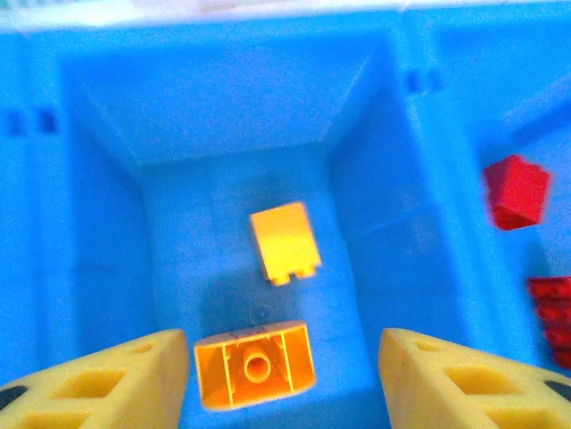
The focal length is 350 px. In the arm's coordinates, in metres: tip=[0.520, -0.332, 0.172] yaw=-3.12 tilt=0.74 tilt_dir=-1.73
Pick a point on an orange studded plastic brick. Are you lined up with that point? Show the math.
Orange studded plastic brick: at (256, 362)
Where the gripper would land if it went straight down: (252, 331)
Offset right in the image ≈ 0.003 m
Offset up in the image ≈ -0.016 m
Image right, in the arm's axes = (cos(yaw), sin(yaw)) = (cos(-3.12), sin(-3.12)) = (-1.000, -0.022)
Image up, in the arm's axes = (-sin(yaw), cos(yaw)) = (0.022, -1.000)
Move = offset right × image right + offset up × image up = 0.003 × (-1.000, -0.022) + (-0.016) × (0.022, -1.000) = (-0.003, 0.016) m
Target = tip + move = (0.520, -0.332) + (-0.003, 0.016) = (0.517, -0.316) m
Length of the move = √((-0.003)² + 0.016²) = 0.016 m
Lined up (within 0.02 m)? 0.016 < 0.02, so yes
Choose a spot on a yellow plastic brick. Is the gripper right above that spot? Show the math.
Yellow plastic brick: at (285, 241)
Where the gripper would land if it went straight down: (252, 331)
Offset right in the image ≈ 0.019 m
Offset up in the image ≈ 0.048 m
Image right, in the arm's axes = (cos(yaw), sin(yaw)) = (cos(-3.12), sin(-3.12)) = (-1.000, -0.022)
Image up, in the arm's axes = (-sin(yaw), cos(yaw)) = (0.022, -1.000)
Move = offset right × image right + offset up × image up = 0.019 × (-1.000, -0.022) + 0.048 × (0.022, -1.000) = (-0.018, -0.048) m
Target = tip + move = (0.520, -0.332) + (-0.018, -0.048) = (0.502, -0.380) m
Length of the move = √((-0.018)² + (-0.048)²) = 0.051 m
Lined up (within 0.02 m)? 0.051 ≥ 0.02, so no
